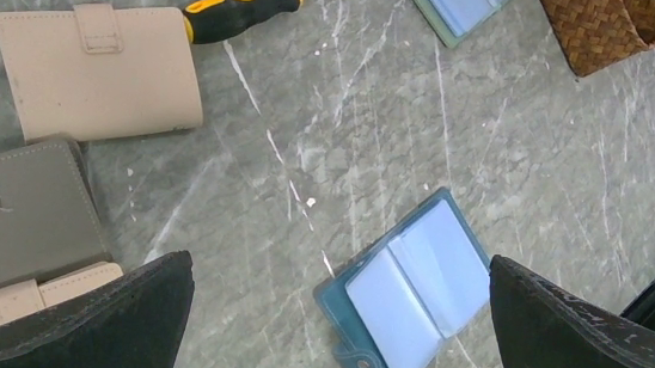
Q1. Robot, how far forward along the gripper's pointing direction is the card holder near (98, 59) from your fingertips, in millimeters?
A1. Roughly 180 millimeters

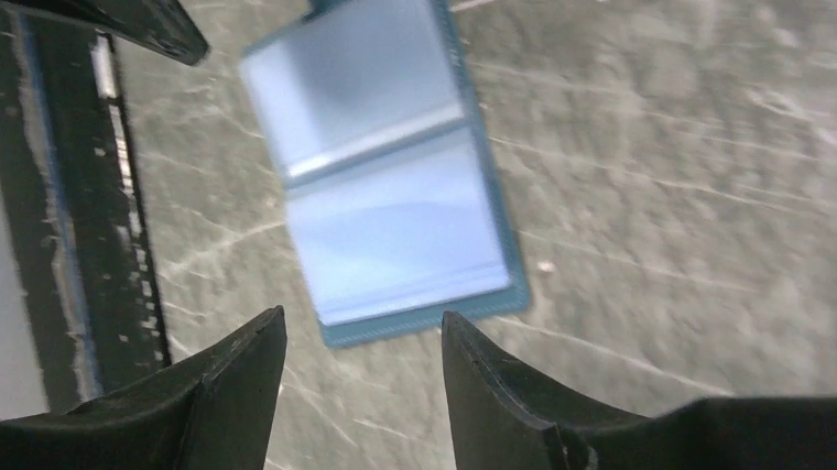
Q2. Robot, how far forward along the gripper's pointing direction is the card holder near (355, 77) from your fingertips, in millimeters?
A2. Roughly 115 millimeters

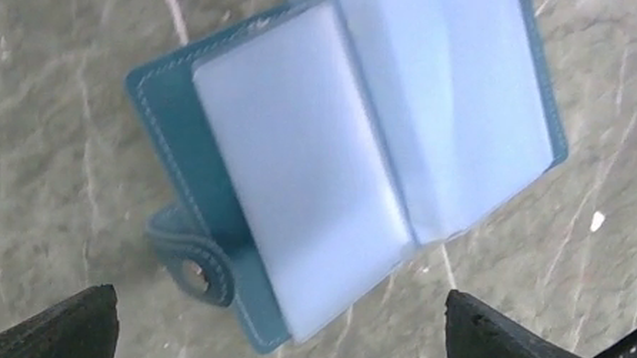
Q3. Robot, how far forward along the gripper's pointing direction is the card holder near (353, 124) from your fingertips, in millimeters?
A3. Roughly 73 millimeters

